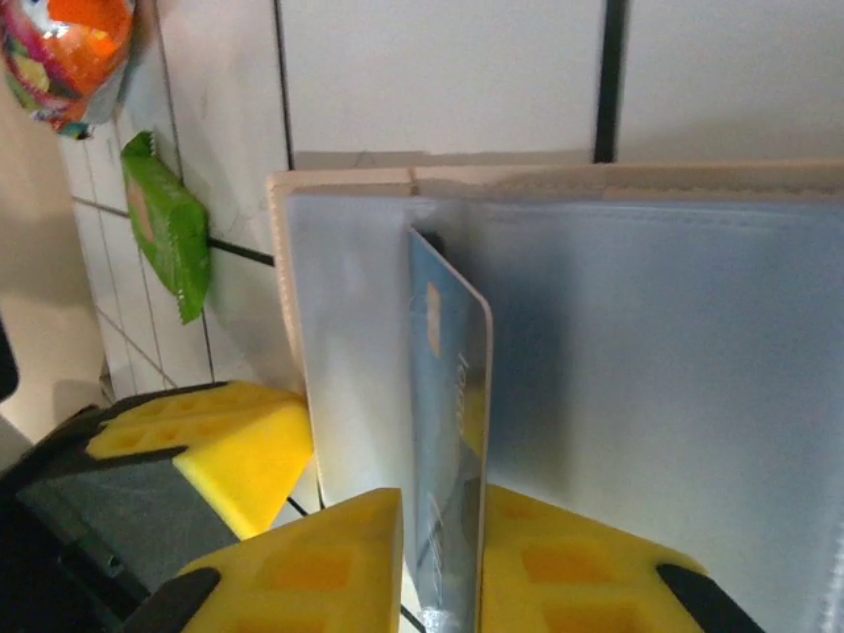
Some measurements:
In the camera image, is it false that the green packet at 169,236 isn't on the card at 450,396's left? Format: JSON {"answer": "yes"}
If the photo were rotated 90 degrees clockwise, which would be further right: the green packet at 169,236 or the card at 450,396? Format: JSON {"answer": "the green packet"}
Would pushing the green packet at 169,236 away from the card at 450,396 send it rightward in this image? Format: JSON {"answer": "no"}
Suppose we store range-from-camera for the card at 450,396 and the green packet at 169,236. Which gets the minimum of the two ranges, the green packet at 169,236 or the card at 450,396? Format: JSON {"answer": "the card"}
